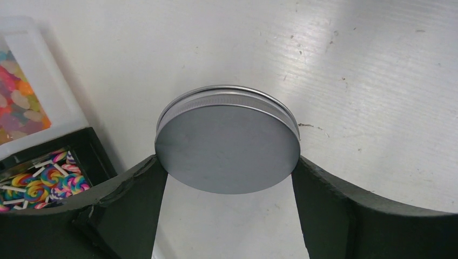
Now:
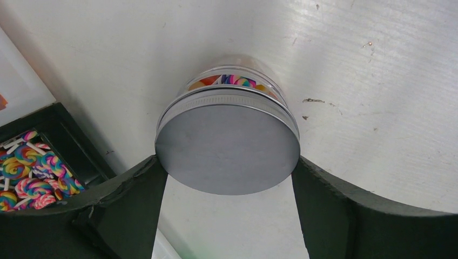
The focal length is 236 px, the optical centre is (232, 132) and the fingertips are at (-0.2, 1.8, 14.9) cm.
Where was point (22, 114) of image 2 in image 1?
[61, 133]
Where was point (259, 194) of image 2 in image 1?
[262, 216]
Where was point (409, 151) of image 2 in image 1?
[392, 169]
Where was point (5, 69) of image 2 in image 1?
[55, 97]
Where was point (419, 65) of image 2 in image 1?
[385, 95]
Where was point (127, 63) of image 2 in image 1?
[151, 97]
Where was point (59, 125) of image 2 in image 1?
[88, 146]
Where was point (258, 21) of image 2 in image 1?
[256, 63]
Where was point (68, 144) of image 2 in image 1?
[92, 163]
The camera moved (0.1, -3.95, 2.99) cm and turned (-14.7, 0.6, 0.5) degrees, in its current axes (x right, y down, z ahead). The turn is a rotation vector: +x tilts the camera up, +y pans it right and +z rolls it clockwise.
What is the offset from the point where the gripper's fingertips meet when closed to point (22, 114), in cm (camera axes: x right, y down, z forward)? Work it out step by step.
Match in image 1: (61, 133)
Lens distortion: small
Without the rotation = (61, 133) rotated by (14.7, -0.6, -0.5) degrees = (51, 73)
Parallax in y = 73 - 114 = -41 px
Pixels from centre = 73 - 132 = -59 px
Depth = (focal length × move down - pixels from centre × move ahead) / parallax = (236 × (-3.95) - (-59) × 2.99) / (-41) = (-932.2 - (-176.41)) / (-41) = -755.79 / (-41) = 18.4 cm
Right of the camera ≈ -16.7 cm
Down from the camera ≈ -1.4 cm
From the fingertips = (right, down, depth) - fingertips = (-16.7, -1.4, 18.4) - (-0.2, 1.8, 14.9) = (-16.5, -3.2, 3.5) cm
Would the fingertips close on that exact spot? no
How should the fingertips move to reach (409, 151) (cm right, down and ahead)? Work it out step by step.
Match in image 1: (392, 169)
Lens distortion: small
Without the rotation = (392, 169) rotated by (14.7, -0.6, -0.5) degrees = (387, 107)
Parallax in y = 107 - 151 = -44 px
Pixels from centre = 107 - 132 = -25 px
Depth = (focal length × move down - pixels from centre × move ahead) / parallax = (236 × (-3.95) - (-25) × 2.99) / (-44) = (-932.2 - (-74.75)) / (-44) = -857.45 / (-44) = 19.5 cm
Right of the camera ≈ 14.9 cm
Down from the camera ≈ 1.6 cm
From the fingertips = (right, down, depth) - fingertips = (14.9, 1.6, 19.5) - (-0.2, 1.8, 14.9) = (15.1, -0.2, 4.6) cm
Would the fingertips close on that exact spot? no
